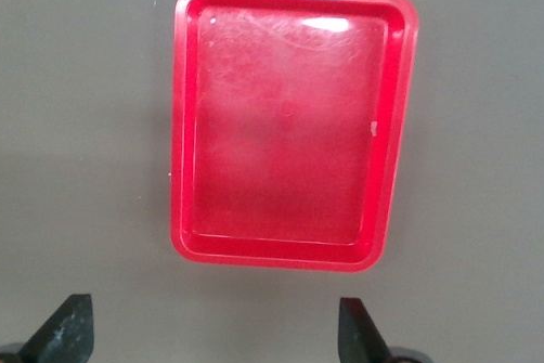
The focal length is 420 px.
the tray seen at (289,130) lateral offset from jaws = 6.5 centimeters right
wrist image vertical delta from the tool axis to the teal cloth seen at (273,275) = Teal cloth not visible
